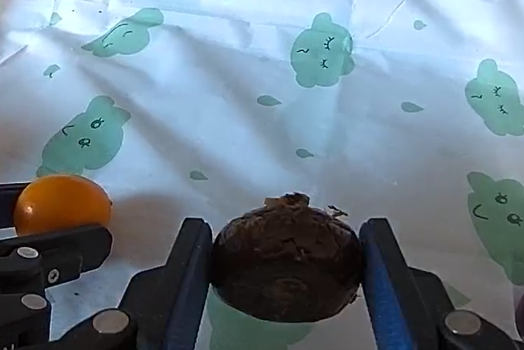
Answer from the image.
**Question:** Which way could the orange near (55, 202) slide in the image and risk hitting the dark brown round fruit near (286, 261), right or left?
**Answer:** right

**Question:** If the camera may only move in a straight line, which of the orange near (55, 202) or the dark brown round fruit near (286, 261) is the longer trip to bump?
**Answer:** the orange

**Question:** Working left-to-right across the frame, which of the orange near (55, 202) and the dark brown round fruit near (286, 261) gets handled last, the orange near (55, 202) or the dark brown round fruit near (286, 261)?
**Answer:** the dark brown round fruit

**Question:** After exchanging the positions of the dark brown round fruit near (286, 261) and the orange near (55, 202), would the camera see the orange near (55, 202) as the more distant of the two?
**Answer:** no

